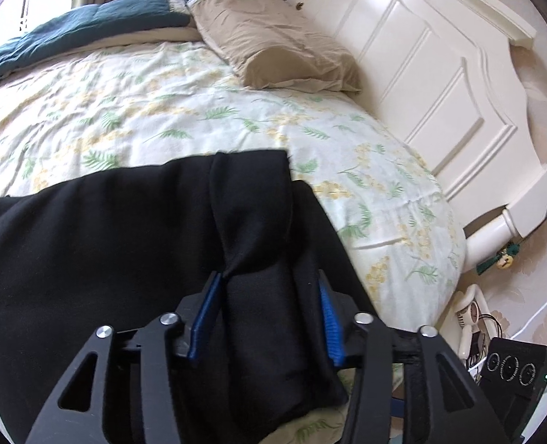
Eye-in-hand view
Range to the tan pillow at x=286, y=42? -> about 38.7 centimeters
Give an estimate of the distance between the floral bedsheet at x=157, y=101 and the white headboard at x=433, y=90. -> about 58.9 centimeters
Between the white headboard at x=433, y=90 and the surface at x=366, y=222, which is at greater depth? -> the white headboard at x=433, y=90
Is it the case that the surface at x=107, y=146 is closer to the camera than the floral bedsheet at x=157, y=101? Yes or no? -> yes
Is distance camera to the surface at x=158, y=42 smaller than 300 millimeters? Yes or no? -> no
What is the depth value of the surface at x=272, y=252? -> about 14.1 centimeters
